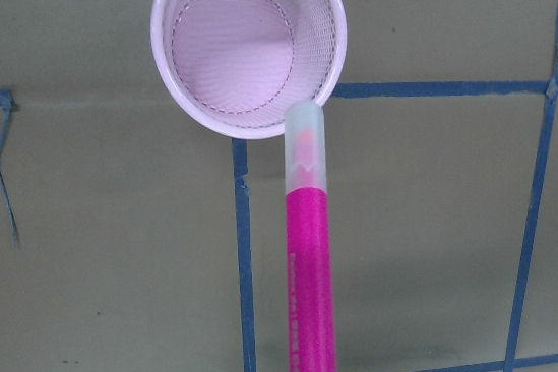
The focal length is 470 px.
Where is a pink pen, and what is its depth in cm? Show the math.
Pixel: (313, 368)
Opposite edges: (288, 290), (332, 287)
Apparent size = √((332 − 288)² + (290 − 287)²) = 44 px
Physical size ≈ 1.5 cm
Distance from the camera = focal length × physical size ÷ apparent size = 470 × 1.5 ÷ 44 = 16.0 cm
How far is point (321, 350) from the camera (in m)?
0.15
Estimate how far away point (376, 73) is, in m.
0.33
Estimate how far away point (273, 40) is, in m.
0.30
